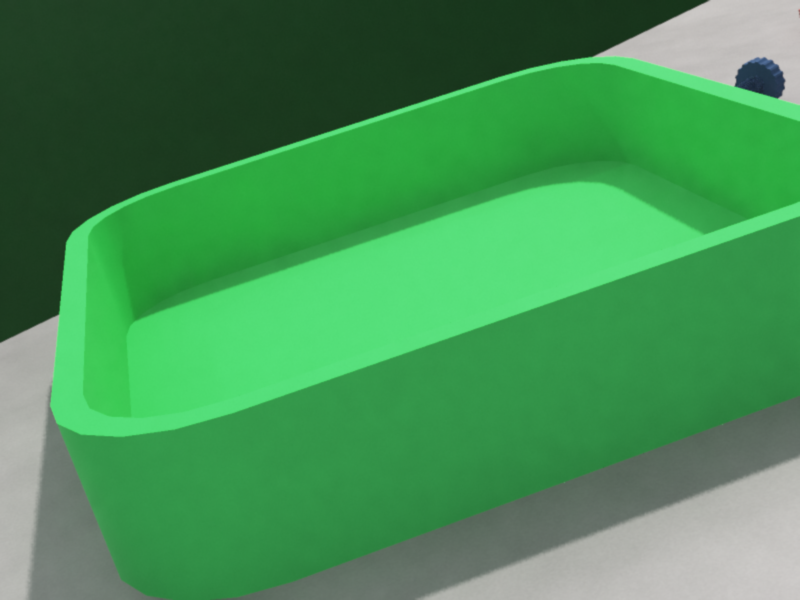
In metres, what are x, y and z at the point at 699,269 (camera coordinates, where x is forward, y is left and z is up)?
(0.270, -0.064, 0.007)

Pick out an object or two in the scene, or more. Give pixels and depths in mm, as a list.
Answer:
- tray (408,266): 431 mm

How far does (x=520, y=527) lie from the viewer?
266 millimetres

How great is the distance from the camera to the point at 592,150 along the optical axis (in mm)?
484

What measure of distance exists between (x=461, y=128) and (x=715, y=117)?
0.399ft

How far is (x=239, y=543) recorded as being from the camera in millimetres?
266

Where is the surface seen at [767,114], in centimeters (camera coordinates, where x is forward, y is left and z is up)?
(35.1, -10.2, 5.2)

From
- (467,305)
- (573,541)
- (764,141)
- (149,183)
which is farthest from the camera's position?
(149,183)

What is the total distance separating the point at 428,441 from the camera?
268mm

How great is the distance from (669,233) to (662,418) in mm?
126

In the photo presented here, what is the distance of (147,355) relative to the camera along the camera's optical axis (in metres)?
0.419

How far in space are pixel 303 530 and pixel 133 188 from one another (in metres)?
0.536

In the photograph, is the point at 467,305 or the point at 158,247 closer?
the point at 467,305

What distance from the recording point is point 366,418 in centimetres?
26.3

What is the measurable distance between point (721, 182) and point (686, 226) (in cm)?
1.8

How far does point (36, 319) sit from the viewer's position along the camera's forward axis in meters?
0.741

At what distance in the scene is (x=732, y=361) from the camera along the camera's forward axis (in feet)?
0.915

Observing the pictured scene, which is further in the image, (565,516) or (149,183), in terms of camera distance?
(149,183)
